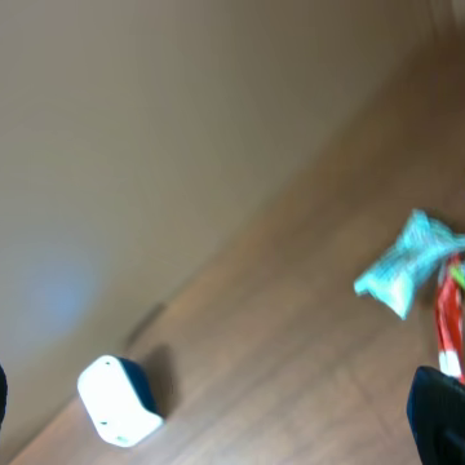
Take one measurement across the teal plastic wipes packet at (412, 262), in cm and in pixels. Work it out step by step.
Real size ≈ 12.0 cm
Edge pixels: (381, 301), (443, 225)
Size in the image = √((443 − 381)² + (301 − 225)²) = 98 px
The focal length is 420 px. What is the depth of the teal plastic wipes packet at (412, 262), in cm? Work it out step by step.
Distance = focal length × real size / size in the image = 420 × 12.0 / 98 = 51.4 cm
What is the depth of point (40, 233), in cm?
57.8
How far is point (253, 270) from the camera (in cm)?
68.7
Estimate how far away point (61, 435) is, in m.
0.791
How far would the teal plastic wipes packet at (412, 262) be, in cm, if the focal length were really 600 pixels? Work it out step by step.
Distance = focal length × real size / size in the image = 600 × 12.0 / 98 = 73.5 cm
